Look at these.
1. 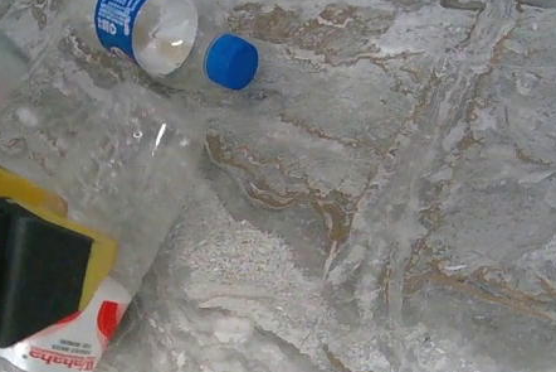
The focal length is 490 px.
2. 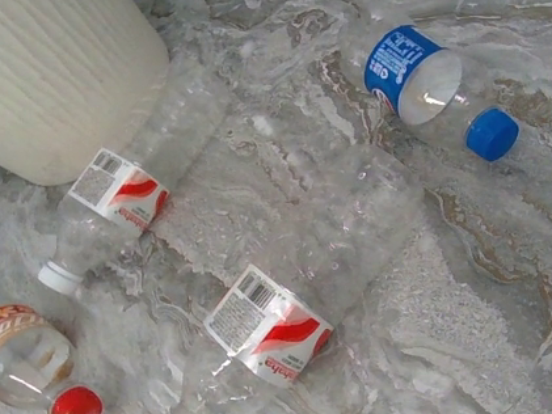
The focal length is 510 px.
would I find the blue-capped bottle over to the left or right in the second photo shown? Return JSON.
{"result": "right"}
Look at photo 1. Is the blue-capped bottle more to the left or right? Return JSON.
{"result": "left"}
